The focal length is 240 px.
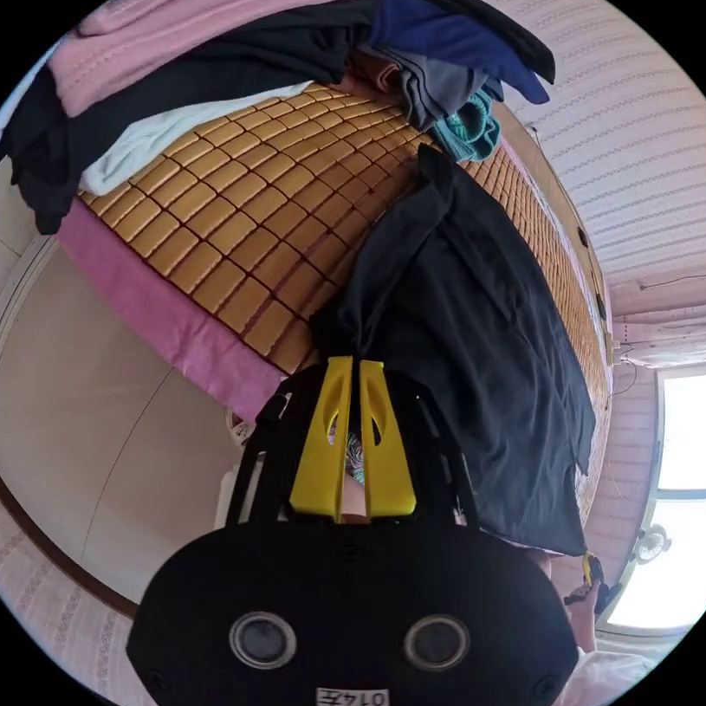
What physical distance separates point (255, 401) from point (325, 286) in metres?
0.125

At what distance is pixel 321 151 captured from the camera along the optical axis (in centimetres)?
24.3

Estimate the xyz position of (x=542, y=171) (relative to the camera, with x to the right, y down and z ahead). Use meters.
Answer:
(1.060, -1.039, 0.881)

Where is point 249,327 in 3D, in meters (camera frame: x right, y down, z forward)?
(-0.087, -0.021, 0.195)

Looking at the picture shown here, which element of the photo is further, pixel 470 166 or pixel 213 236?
pixel 470 166

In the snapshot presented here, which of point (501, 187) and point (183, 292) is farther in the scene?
point (501, 187)

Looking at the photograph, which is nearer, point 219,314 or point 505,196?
point 219,314

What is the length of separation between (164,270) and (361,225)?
20.5 cm

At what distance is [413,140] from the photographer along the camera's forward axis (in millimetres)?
332

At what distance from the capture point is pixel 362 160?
26.7 cm

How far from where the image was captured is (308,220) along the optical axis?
0.227 m

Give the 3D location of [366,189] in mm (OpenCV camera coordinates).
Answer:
(16, -202, 263)

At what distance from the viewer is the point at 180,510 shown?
54.0 centimetres

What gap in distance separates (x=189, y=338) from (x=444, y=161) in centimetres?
42.8

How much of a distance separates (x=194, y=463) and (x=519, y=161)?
1.580 meters

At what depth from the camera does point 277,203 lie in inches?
8.46

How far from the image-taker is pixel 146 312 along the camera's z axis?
0.558 ft

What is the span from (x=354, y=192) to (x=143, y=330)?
0.882ft

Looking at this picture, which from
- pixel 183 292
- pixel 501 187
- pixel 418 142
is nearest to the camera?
pixel 183 292

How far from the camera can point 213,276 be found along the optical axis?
0.184 metres

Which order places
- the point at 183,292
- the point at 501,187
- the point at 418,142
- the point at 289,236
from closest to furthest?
the point at 183,292, the point at 289,236, the point at 418,142, the point at 501,187

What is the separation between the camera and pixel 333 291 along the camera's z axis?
0.755ft

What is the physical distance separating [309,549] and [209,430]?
0.735 meters
